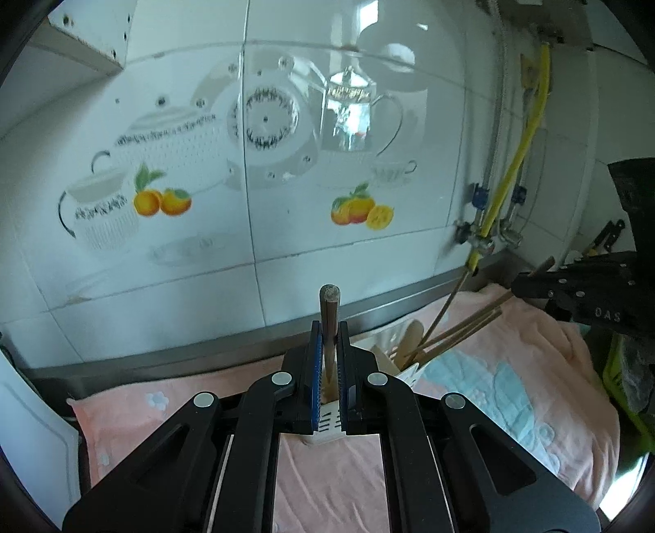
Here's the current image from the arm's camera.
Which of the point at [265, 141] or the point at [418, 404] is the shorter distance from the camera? The point at [418, 404] is in front.
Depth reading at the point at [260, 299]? It's 32.7 cm away.
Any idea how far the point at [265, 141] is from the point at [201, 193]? Roughly 8.5 cm in a straight line.
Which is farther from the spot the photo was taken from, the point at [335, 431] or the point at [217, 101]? Looks like the point at [335, 431].
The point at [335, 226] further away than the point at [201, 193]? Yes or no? Yes
